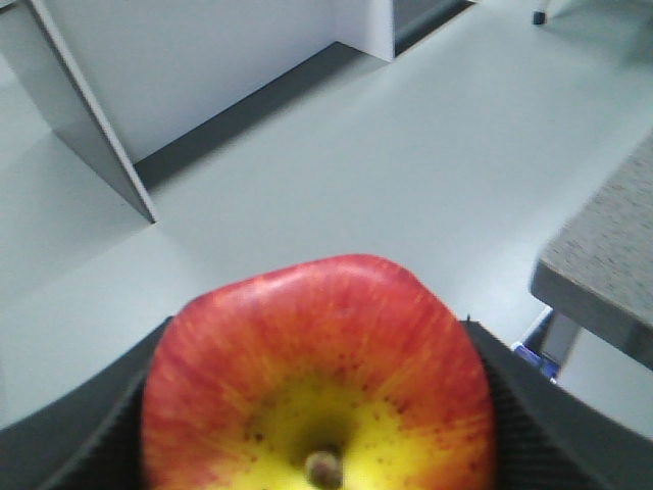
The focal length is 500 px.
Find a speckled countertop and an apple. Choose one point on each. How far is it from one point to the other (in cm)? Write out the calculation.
Speckled countertop: pixel (607, 271), depth ≈ 33.3 cm
Apple: pixel (318, 348), depth ≈ 8.5 cm
Gap across the image ≈ 18.5 cm
Depth gap = 33.3 - 8.5 = 24.8 cm
Total distance = √(gap across the image² + depth gap²) = √(18.5² + 24.8²) = 30.9 cm
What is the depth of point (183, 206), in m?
1.648
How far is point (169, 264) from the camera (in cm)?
148.8
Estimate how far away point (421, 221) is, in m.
1.496
